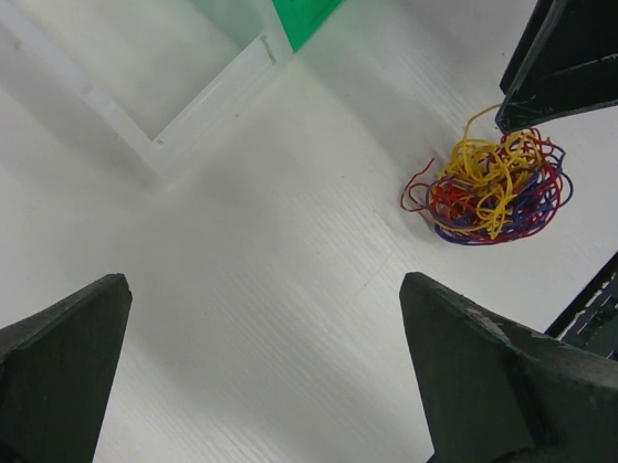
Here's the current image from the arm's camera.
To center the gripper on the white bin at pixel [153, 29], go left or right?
left
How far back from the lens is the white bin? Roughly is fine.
0.33 m
